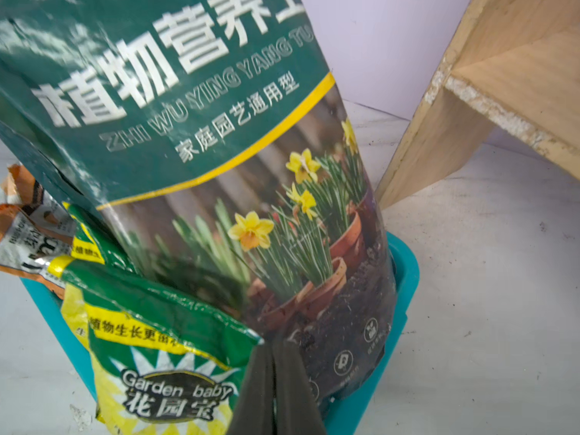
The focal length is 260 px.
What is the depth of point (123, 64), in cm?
14.5
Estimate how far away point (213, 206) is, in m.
0.146
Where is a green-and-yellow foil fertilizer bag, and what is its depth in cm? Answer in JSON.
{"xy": [170, 351], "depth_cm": 10.4}
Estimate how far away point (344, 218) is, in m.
0.171
